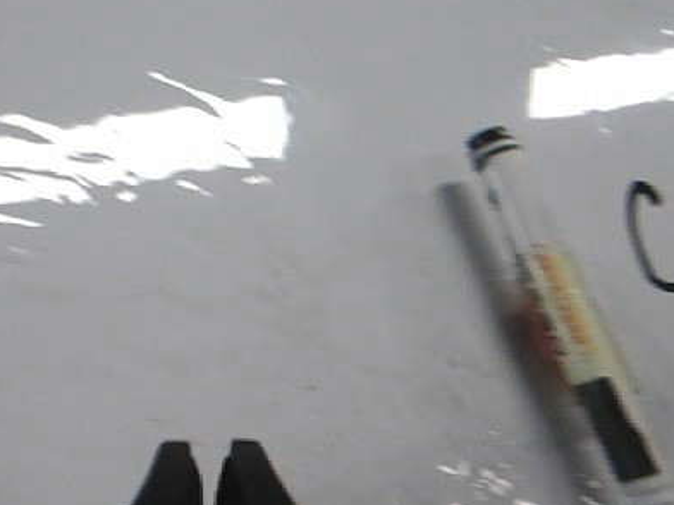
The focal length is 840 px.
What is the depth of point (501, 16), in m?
0.322
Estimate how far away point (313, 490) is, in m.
0.229
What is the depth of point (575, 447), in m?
0.263
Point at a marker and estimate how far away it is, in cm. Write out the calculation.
Location: (585, 351)
Endpoints: (561, 372), (615, 346)
Size in the image = √((615 - 561)² + (372 - 346)²) = 60 px
Physical size ≈ 1.7 cm
Distance = focal length × physical size / size in the image = 840 × 1.7 / 60 = 23.8 cm
